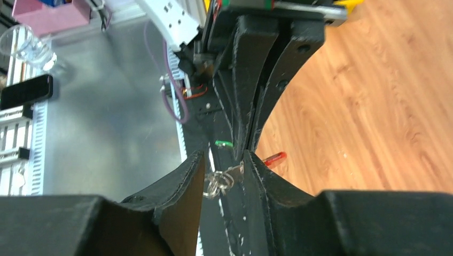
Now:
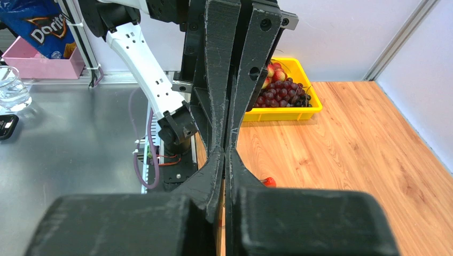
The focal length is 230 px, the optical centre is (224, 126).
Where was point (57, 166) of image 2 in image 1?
[99, 114]
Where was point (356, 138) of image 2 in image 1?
[413, 27]
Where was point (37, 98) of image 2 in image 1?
[60, 52]
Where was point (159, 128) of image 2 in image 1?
[178, 61]
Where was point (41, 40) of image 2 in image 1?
out of view
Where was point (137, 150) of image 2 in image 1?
[163, 87]
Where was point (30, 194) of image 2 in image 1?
[86, 141]
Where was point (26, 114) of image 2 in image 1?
[58, 71]
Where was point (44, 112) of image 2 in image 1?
[71, 65]
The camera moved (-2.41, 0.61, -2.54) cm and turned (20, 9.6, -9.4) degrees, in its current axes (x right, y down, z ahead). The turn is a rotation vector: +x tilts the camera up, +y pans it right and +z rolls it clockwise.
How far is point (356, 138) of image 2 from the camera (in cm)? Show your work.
Match in image 1: (413, 27)
Lens distortion: small
With the camera's turn undone = (413, 27) rotated by (-20, -9.6, 9.4) degrees = (353, 142)
Parallax in y = 142 - 138 = 4 px, too small to triangulate
Depth by eye ≈ 68.6 cm
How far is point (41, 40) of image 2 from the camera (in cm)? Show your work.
Match in image 1: out of view, so can't triangulate
Depth by eye ≈ 60.4 cm
